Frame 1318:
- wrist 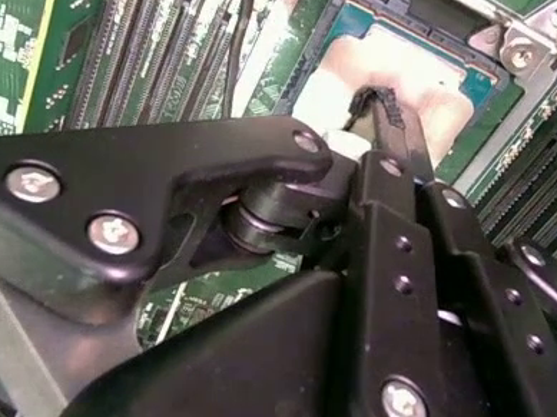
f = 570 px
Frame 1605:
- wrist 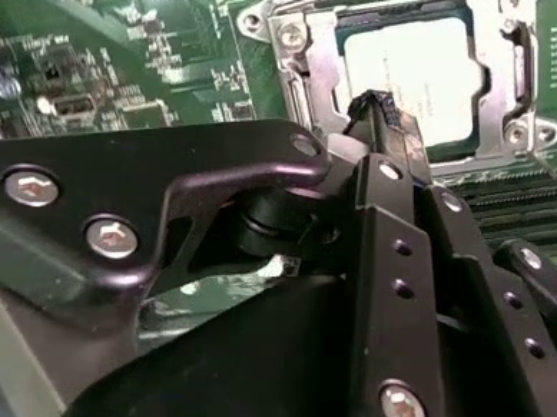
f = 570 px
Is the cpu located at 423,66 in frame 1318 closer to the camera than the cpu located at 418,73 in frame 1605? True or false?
True
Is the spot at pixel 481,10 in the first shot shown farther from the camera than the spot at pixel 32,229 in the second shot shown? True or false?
True
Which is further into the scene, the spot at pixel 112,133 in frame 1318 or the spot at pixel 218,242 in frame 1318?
spot at pixel 218,242 in frame 1318
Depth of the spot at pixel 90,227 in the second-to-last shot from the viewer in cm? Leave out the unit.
7.5
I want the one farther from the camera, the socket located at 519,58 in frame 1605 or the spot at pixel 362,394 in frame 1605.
socket located at 519,58 in frame 1605
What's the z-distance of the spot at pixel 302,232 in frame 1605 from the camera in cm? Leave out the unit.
11.8
